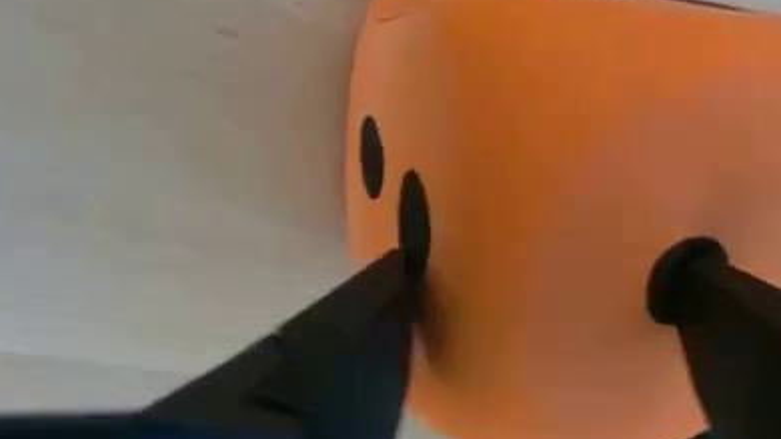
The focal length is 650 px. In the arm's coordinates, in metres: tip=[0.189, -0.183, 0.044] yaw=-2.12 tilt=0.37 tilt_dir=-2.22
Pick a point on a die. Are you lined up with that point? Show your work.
Die: pixel (615, 191)
Where the gripper would land: (553, 278)
Gap right in the image ≈ 0.001 m
Gap up in the image ≈ 0.022 m
Image right, in the arm's axes = (cos(yaw), sin(yaw)) = (cos(-2.12), sin(-2.12)) = (-0.522, -0.853)
Image up, in the arm's axes = (-sin(yaw), cos(yaw)) = (0.853, -0.522)
Move = gap right * image right + gap up * image up = 0.001 * (-0.522, -0.853) + 0.022 * (0.853, -0.522) = (0.018, -0.012) m
New position = tip + move = (0.189, -0.183) + (0.018, -0.012) = (0.207, -0.195) m
Length of the move = sqrt(0.018^2 + (-0.012)^2) = 0.022 m
Lined up (within 0.02 m)? 0.022 >= 0.02, so no
